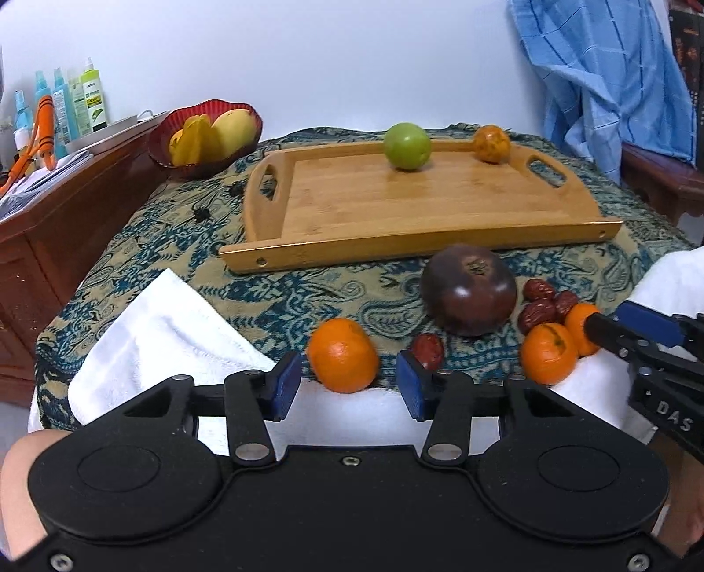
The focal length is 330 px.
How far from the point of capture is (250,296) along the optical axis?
0.242 meters

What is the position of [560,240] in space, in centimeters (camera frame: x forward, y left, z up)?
(26.3, -19.8, 3.4)

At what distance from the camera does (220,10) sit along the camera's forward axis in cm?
52.7

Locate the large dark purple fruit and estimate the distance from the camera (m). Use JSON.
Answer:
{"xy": [468, 290], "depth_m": 0.189}

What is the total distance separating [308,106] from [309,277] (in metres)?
0.614

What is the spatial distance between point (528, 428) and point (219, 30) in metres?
0.859

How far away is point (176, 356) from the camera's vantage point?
186 millimetres

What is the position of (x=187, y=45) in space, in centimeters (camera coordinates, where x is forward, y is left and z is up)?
(56.4, 38.7, 55.0)

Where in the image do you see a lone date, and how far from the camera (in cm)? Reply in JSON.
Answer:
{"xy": [428, 348], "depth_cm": 18.7}

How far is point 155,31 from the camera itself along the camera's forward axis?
0.520 metres

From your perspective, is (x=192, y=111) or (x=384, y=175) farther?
(x=192, y=111)

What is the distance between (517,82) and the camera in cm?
69.4

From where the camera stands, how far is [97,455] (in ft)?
0.151

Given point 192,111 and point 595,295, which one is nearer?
point 595,295

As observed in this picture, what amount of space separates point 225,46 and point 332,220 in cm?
62.7

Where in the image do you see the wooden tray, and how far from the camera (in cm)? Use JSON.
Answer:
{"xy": [352, 246], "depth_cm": 24.8}

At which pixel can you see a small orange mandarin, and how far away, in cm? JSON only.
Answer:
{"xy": [342, 354], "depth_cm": 15.7}

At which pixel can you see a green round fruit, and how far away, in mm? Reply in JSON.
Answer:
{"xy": [406, 145], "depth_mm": 359}

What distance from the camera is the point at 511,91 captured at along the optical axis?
71.0cm

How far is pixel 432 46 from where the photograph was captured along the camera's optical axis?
63.7 cm

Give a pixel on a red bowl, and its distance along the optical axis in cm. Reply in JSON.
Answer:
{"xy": [167, 136], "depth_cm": 52.4}

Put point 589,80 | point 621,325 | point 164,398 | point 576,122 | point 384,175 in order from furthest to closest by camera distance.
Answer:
1. point 576,122
2. point 589,80
3. point 384,175
4. point 621,325
5. point 164,398

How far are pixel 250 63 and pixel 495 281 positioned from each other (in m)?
0.737
